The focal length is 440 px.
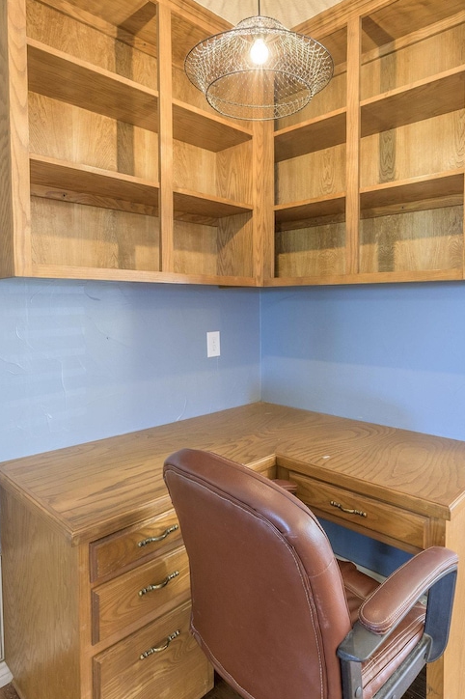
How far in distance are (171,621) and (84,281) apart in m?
1.17

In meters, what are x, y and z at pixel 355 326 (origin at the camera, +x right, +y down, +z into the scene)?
(0.57, -0.11, 2.03)

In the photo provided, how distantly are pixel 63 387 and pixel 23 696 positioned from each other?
996 mm

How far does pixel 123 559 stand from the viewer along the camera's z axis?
4.02 ft

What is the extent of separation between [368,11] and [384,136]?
455mm

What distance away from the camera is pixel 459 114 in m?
1.61

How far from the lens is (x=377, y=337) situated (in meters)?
1.96

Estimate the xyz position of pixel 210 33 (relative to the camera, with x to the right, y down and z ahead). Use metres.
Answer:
(-0.08, -1.23, 1.65)

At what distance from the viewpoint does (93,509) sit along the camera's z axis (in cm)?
120

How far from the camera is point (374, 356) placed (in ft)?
6.47

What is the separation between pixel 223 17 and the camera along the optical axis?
1.72 metres

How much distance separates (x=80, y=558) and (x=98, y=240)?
3.67 feet

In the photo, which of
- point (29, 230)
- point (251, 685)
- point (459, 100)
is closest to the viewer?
point (251, 685)

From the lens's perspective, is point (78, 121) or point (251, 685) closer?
point (251, 685)

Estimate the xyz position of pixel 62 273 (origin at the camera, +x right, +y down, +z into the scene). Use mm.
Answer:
(-517, -233, 1346)

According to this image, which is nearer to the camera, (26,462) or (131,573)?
(131,573)

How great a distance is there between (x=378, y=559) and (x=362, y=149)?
179cm

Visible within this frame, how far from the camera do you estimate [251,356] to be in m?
2.39

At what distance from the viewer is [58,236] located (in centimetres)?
162

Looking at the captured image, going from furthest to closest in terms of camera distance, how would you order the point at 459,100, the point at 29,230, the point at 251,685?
the point at 459,100, the point at 29,230, the point at 251,685

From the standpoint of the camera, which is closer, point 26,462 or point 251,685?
point 251,685

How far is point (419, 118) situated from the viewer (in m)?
1.69

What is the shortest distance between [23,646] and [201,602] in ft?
2.36
